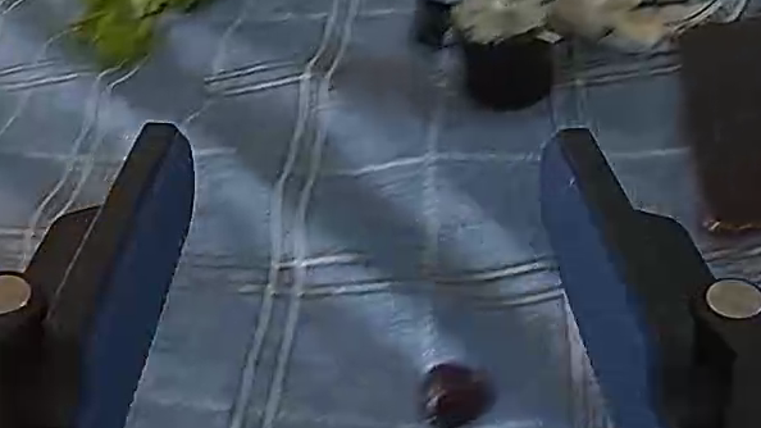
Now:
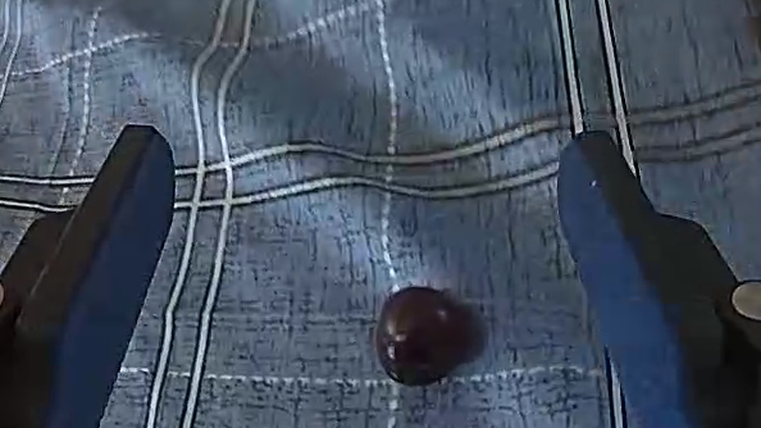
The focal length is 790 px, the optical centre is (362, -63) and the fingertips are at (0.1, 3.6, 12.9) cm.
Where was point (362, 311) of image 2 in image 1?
[406, 378]
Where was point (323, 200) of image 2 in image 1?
[378, 298]
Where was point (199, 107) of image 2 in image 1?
[277, 217]
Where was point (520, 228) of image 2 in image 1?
[526, 332]
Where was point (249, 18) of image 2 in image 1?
[317, 152]
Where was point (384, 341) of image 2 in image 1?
[423, 399]
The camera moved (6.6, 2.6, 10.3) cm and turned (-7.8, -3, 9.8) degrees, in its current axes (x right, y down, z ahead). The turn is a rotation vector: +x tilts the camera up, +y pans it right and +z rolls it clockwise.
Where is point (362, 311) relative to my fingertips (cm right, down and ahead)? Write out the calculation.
Same point in image 1: (406, 378)
Lens distortion: too large to triangulate
Depth ≈ 23.3 cm
Right of the camera ≈ 0.0 cm
Down from the camera ≈ 12.0 cm
From the fingertips = (right, down, depth) − fingertips = (0.0, 12.0, 23.3) − (0.1, 3.6, 12.9) = (-0.1, 8.4, 10.4) cm
Between the fingers? no
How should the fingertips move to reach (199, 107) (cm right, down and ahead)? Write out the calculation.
Same point in image 1: (277, 217)
Lens distortion: small
Without the rotation = (277, 217) rotated by (7.8, 3, -9.8) degrees = (359, 107)
Shift in x = 359 − 199 = 160 px
Pixels from centre = 359 − 362 = -3 px
Depth = (focal length × move right − pixels from centre × move ahead) / shift = (790 × 6.6 − (-3) × 10.3) / 160 = (5214 − (-30.9)) / 160 = 5244.9 / 160 = 32.8 cm
Right of the camera ≈ -7.0 cm
Down from the camera ≈ 7.3 cm
From the fingertips = (right, down, depth) − fingertips = (-7.0, 7.3, 32.8) − (0.1, 3.6, 12.9) = (-7.1, 3.7, 19.9) cm
Between the fingers? no
